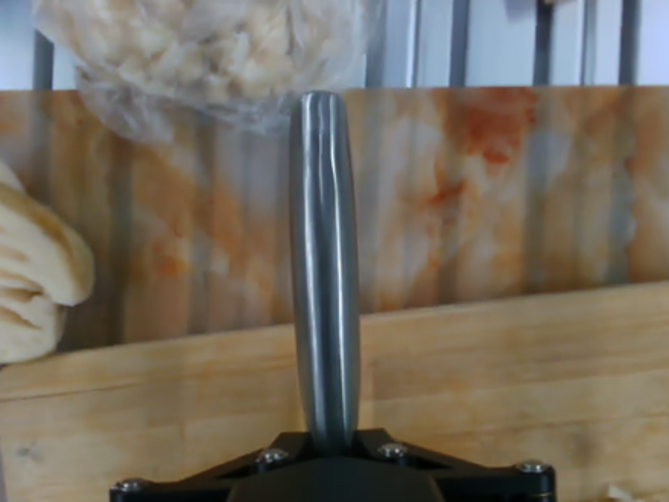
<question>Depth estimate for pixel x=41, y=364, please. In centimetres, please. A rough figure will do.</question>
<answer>32 centimetres</answer>
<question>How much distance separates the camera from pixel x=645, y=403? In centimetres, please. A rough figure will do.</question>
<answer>31 centimetres</answer>
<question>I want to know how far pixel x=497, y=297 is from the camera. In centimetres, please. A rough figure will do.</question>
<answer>33 centimetres</answer>
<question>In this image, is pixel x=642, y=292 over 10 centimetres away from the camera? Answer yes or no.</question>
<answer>yes</answer>
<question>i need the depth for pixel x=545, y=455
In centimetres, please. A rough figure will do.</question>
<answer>31 centimetres</answer>
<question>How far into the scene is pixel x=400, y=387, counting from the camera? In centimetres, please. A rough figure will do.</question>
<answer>32 centimetres</answer>
